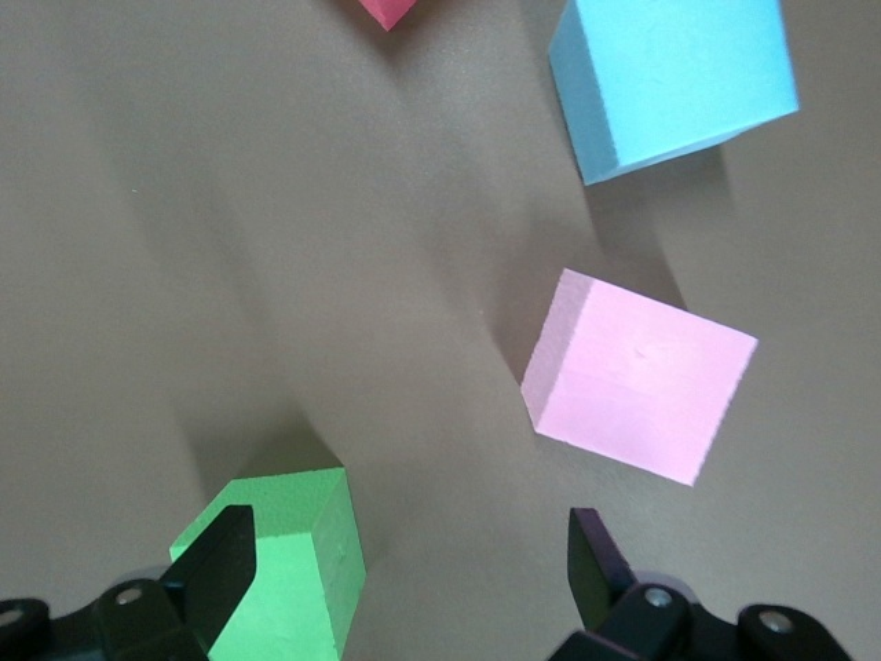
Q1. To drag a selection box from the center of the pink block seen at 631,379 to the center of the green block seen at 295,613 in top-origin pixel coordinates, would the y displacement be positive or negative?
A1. Positive

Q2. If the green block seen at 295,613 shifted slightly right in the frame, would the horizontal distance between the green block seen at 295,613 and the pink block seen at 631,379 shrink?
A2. Yes

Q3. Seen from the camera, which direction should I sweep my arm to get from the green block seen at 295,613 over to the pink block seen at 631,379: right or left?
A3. Right

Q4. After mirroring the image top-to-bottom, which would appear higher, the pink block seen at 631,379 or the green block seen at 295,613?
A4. The green block

